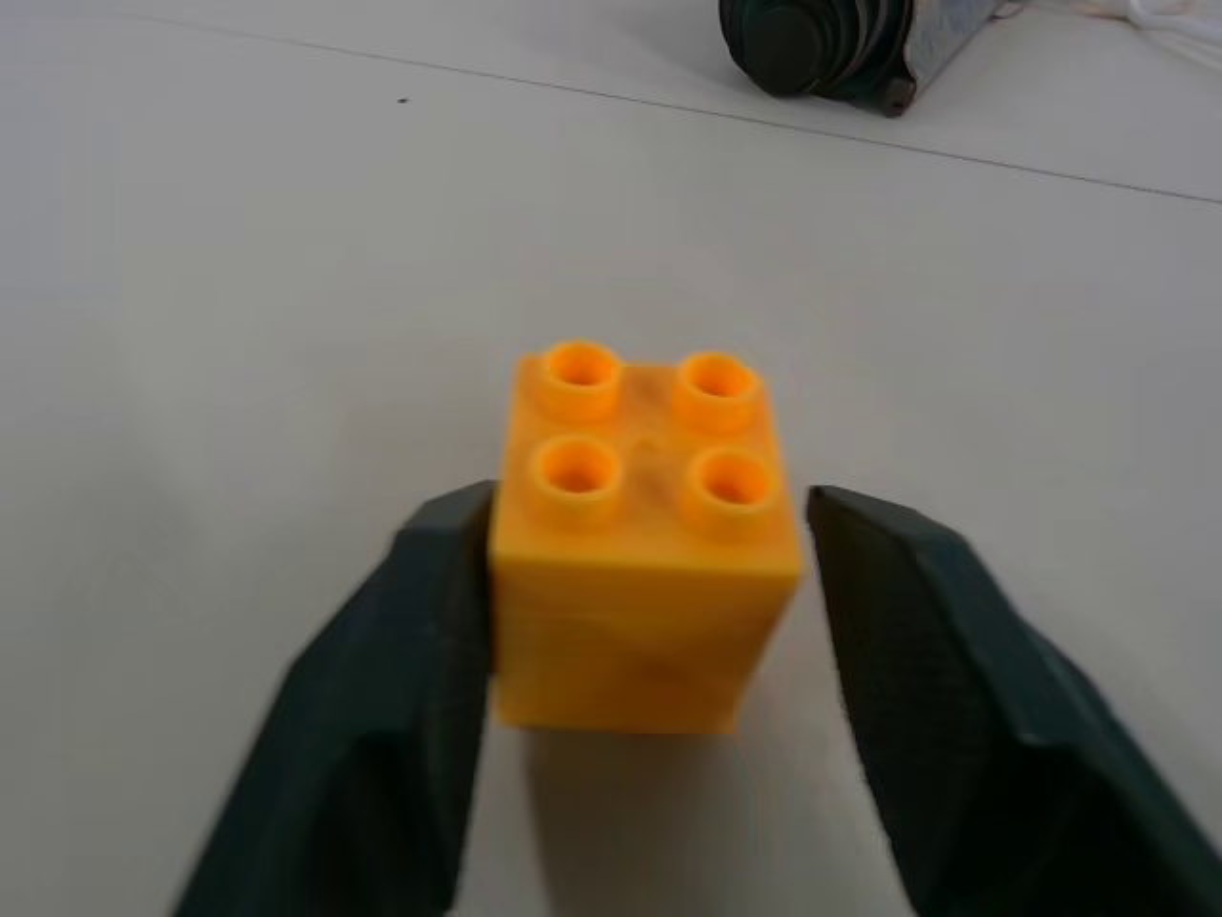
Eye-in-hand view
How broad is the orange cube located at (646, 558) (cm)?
about 3.2 centimeters
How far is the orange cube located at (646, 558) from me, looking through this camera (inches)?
about 3.0 inches
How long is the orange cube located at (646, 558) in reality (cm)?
about 4.6 centimeters
